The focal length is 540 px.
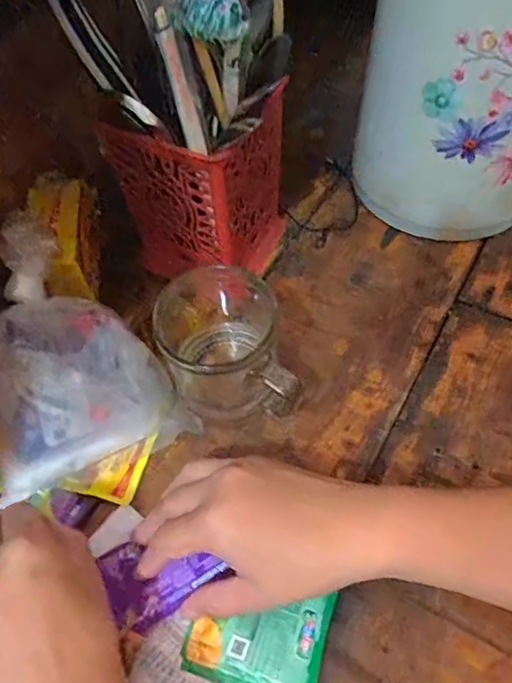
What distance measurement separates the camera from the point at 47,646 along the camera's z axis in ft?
0.775

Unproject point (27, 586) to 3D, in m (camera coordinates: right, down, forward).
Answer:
(-0.102, 0.110, 0.242)

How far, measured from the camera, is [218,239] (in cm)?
38.5

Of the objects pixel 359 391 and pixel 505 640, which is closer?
pixel 505 640

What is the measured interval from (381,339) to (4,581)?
287 mm

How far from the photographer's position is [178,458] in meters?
0.367

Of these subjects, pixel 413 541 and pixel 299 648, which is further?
pixel 299 648

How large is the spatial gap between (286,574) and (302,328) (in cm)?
19.6

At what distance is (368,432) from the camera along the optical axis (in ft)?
1.216

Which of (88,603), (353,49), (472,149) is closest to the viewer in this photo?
(88,603)

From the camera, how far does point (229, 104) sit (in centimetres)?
33.9

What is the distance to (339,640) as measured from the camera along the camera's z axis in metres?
0.303

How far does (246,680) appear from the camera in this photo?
29.1cm

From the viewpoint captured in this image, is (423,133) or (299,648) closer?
(299,648)

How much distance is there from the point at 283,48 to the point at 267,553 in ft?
0.970

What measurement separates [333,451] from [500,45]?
0.875ft

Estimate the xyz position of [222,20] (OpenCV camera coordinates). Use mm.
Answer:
(-17, -165, 279)

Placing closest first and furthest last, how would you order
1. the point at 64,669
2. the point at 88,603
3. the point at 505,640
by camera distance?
the point at 64,669, the point at 88,603, the point at 505,640

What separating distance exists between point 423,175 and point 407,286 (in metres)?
0.084

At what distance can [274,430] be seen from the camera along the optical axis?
0.371 metres

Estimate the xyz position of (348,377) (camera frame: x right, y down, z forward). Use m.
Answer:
(0.067, 0.026, 0.392)

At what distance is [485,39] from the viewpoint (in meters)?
0.316
